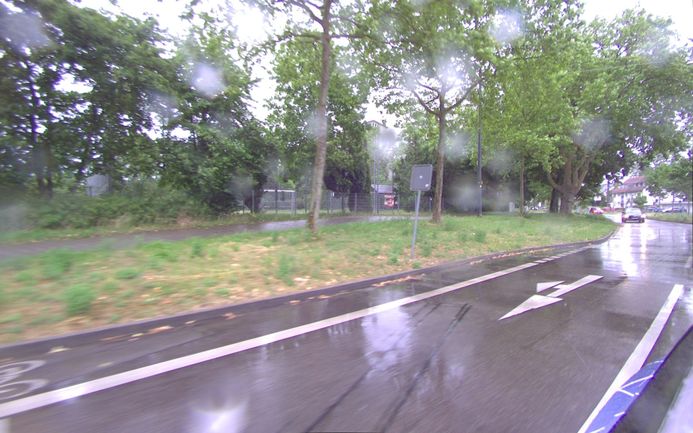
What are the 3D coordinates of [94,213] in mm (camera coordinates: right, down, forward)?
(-8716, 29, 12596)

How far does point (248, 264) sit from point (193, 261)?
3.52 feet

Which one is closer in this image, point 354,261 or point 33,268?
point 33,268

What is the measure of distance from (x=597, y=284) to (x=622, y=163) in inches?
1485

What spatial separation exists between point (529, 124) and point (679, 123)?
46.1ft

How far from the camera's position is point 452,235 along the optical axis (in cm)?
1351

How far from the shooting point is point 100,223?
12777 mm

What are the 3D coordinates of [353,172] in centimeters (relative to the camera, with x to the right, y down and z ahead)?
(73, -251, 2333)

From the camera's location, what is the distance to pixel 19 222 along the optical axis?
11.9 m

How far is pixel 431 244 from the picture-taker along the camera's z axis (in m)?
10.3

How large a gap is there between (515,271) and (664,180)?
5091 centimetres

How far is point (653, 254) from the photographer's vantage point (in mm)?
11575

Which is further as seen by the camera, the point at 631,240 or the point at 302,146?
the point at 302,146

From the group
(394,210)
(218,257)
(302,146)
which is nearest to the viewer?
(218,257)

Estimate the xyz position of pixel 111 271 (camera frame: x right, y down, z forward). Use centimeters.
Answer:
(-386, 95, 600)

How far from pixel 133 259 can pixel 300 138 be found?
1516cm

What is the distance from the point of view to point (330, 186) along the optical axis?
25.5 metres

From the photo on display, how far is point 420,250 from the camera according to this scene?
408 inches

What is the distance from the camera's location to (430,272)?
8933 millimetres

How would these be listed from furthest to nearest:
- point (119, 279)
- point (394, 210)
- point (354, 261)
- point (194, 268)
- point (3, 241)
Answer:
point (394, 210), point (3, 241), point (354, 261), point (194, 268), point (119, 279)

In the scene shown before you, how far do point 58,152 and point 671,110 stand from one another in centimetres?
3804

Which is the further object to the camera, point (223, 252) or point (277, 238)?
point (277, 238)

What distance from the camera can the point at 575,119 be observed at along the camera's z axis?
76.7 feet
